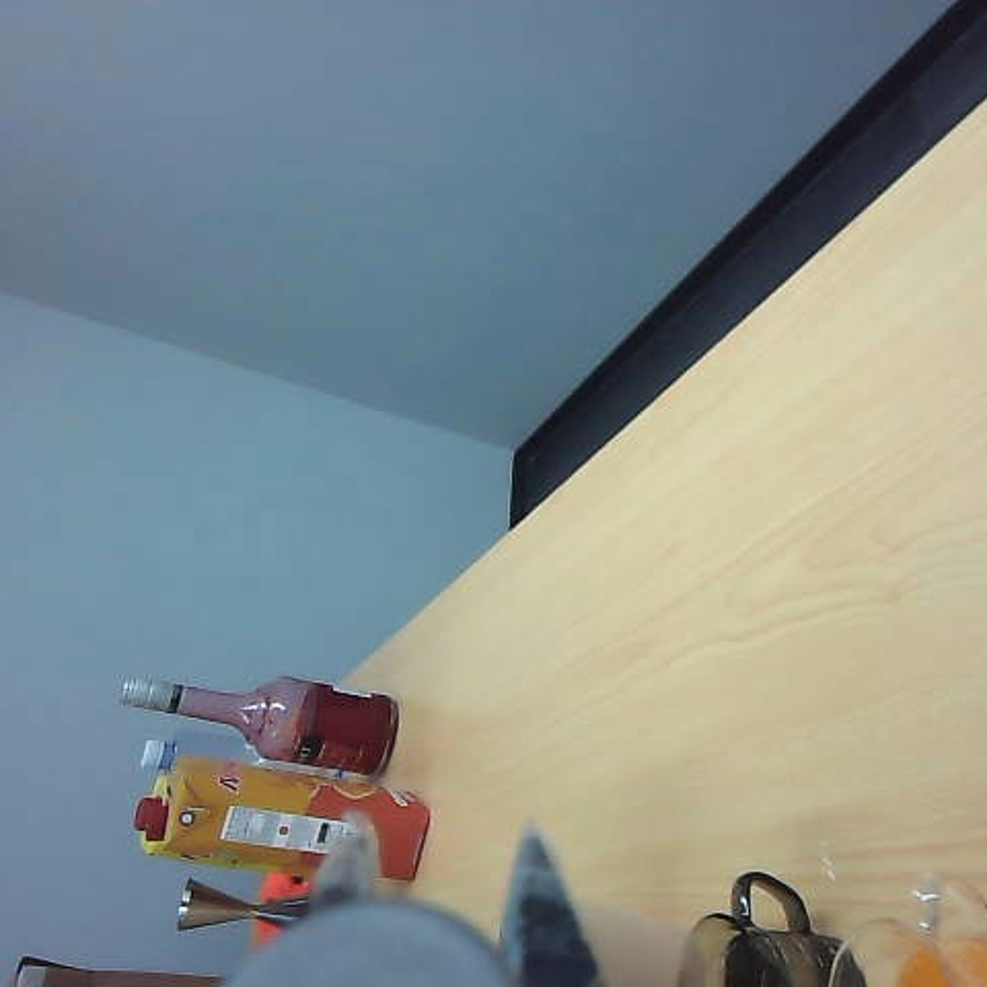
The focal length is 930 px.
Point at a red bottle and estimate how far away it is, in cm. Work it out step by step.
Position in the image: (301, 720)
Edge pixels: (121, 693), (393, 736)
Size in the image = √((393 - 121)² + (736 - 693)²) = 275 px
True size ≈ 28.3 cm
Distance = focal length · true size / size in the image = 930 · 28.3 / 275 = 95.7 cm
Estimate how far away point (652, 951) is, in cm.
48.0
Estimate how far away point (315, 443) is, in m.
2.55
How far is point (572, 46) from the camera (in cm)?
165.2
